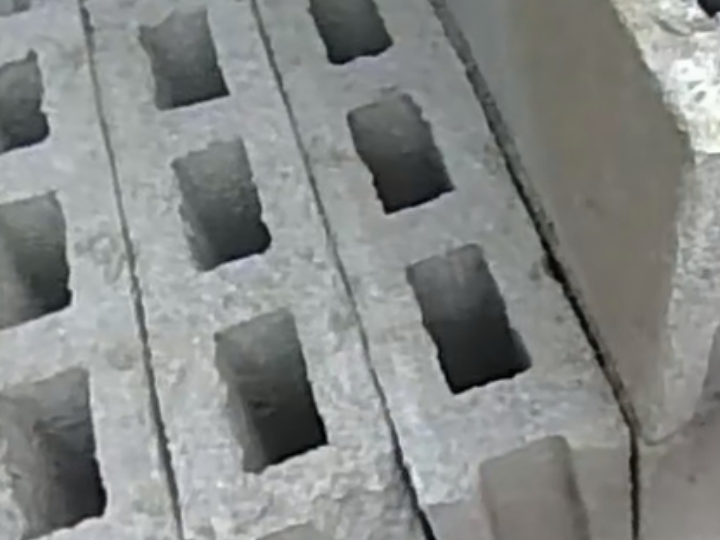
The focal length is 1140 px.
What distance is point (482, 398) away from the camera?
50.9 cm

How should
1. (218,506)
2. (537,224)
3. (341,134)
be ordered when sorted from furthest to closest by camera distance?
(341,134) → (537,224) → (218,506)

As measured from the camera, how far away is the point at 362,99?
64.4 cm

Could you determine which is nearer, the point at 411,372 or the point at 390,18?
the point at 411,372

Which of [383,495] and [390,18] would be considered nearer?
[383,495]

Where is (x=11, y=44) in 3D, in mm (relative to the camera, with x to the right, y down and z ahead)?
(-201, -131, 717)

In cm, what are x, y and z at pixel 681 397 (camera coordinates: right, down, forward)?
(13.1, 5.2, 45.1)

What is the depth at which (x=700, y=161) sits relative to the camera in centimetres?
33.2

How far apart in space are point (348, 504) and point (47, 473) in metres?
0.16

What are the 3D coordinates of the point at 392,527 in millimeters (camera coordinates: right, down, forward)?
(15, 120, 531)

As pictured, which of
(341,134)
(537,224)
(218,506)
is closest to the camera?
(218,506)

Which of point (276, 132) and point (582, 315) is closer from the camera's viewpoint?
point (582, 315)

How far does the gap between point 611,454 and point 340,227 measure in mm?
185

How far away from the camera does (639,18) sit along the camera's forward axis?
0.36 metres

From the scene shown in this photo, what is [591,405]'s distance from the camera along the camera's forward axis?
49.6 centimetres

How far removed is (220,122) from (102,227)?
8.8 centimetres

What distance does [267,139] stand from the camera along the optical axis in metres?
0.63

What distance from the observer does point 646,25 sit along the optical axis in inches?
14.25

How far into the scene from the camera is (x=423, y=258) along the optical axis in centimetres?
57.1

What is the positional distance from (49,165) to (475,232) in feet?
0.77

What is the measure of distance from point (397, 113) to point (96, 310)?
0.650ft

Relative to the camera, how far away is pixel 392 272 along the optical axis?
22.27 inches

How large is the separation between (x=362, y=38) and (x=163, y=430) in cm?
30.5
